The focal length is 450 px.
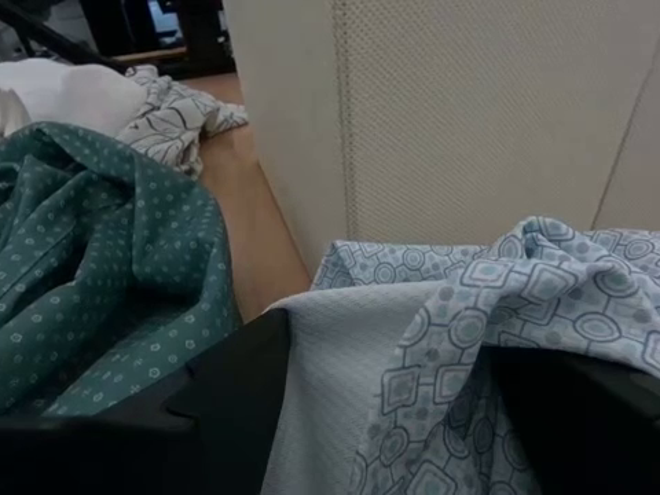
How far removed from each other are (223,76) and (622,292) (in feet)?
2.235

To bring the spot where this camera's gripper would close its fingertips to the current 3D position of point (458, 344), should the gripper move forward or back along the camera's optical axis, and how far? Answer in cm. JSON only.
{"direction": "back", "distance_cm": 3.5}

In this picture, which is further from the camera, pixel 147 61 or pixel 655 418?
pixel 147 61

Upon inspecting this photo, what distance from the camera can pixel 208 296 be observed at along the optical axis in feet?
0.588

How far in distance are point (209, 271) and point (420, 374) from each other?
130mm

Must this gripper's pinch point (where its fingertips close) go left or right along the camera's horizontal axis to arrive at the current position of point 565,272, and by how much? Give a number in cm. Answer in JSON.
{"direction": "right", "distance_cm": 2.4}

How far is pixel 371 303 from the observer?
0.097 meters

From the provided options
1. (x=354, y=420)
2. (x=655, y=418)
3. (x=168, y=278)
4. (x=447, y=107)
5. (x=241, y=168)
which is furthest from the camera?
(x=241, y=168)

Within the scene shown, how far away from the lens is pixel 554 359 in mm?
76

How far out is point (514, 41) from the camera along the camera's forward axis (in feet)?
0.517

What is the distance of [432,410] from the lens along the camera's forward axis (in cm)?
7.8

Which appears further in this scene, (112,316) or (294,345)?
(112,316)

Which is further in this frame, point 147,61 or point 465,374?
point 147,61

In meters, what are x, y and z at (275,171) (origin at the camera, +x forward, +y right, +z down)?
(0.335, -0.040, -0.057)

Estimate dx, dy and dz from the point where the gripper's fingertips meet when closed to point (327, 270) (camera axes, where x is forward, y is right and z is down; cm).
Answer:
(2.9, -1.6, -1.2)

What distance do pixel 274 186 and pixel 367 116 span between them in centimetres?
21.1

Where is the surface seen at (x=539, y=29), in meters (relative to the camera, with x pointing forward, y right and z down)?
(0.158, 0.077, -0.080)

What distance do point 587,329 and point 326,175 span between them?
0.143 m

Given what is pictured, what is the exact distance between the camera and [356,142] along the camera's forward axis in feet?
0.553

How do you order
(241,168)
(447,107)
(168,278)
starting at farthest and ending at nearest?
1. (241,168)
2. (168,278)
3. (447,107)

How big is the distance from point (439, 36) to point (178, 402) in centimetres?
14.2

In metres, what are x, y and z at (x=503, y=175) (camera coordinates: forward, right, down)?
(0.192, 0.077, -0.032)

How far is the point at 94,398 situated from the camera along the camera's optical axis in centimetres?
15.9

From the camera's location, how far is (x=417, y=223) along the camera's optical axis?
7.78 inches

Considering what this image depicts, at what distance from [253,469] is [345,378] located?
1.14 inches

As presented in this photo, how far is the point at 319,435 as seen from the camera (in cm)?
10.5

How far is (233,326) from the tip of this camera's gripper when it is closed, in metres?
0.095
